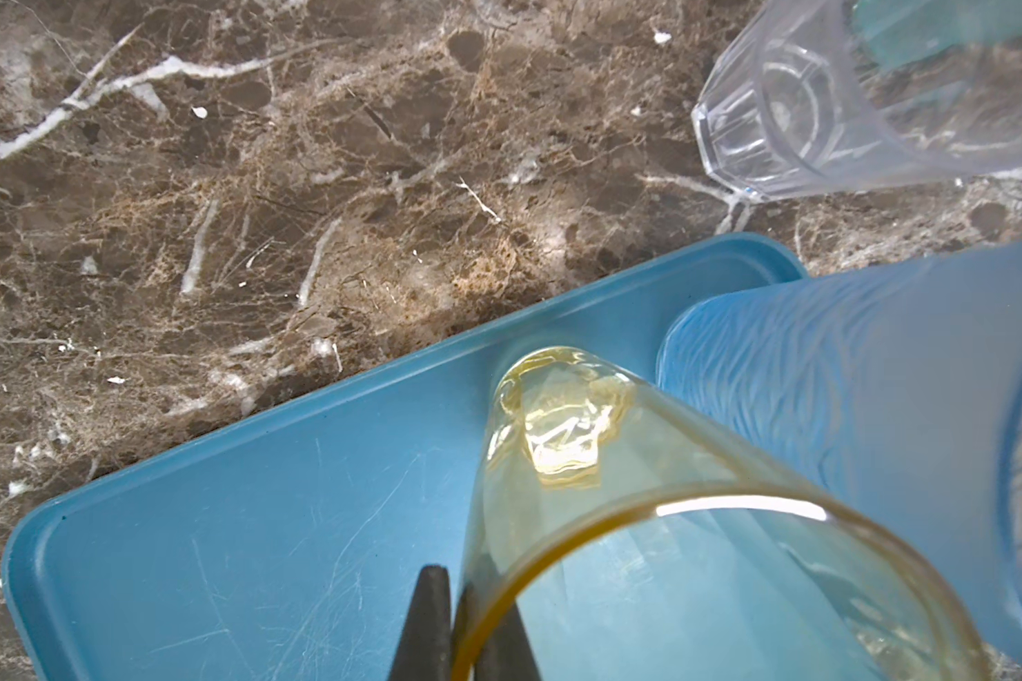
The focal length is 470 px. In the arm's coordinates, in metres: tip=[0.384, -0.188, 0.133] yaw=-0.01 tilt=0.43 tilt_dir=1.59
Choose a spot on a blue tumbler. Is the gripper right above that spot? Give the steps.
Blue tumbler: pixel (927, 380)
Where the gripper would land: (457, 439)
Error right in the picture ≈ 0.088 m
Error up in the picture ≈ 0.042 m
Picture right, in the arm's axes = (cos(yaw), sin(yaw)) = (cos(-0.01), sin(-0.01)) = (1.000, -0.010)
Picture up, in the arm's axes = (-sin(yaw), cos(yaw)) = (0.010, 1.000)
Move = error right * picture right + error up * picture up = 0.088 * (1.000, -0.010) + 0.042 * (0.010, 1.000) = (0.088, 0.041) m
New position = tip + move = (0.384, -0.188) + (0.088, 0.041) = (0.472, -0.147) m
Length of the move = sqrt(0.088^2 + 0.041^2) = 0.097 m
Lined up (within 0.02 m)? 0.097 >= 0.02, so no
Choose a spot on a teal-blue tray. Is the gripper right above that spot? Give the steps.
Teal-blue tray: pixel (209, 584)
Where the gripper would land: (457, 439)
Error right in the picture ≈ -0.116 m
Error up in the picture ≈ -0.065 m
Picture right, in the arm's axes = (cos(yaw), sin(yaw)) = (cos(-0.01), sin(-0.01)) = (1.000, -0.010)
Picture up, in the arm's axes = (-sin(yaw), cos(yaw)) = (0.010, 1.000)
Move = error right * picture right + error up * picture up = -0.116 * (1.000, -0.010) + (-0.065) * (0.010, 1.000) = (-0.117, -0.064) m
New position = tip + move = (0.384, -0.188) + (-0.117, -0.064) = (0.267, -0.252) m
Length of the move = sqrt((-0.117)^2 + (-0.064)^2) = 0.133 m
Lined up (within 0.02 m)? 0.133 >= 0.02, so no
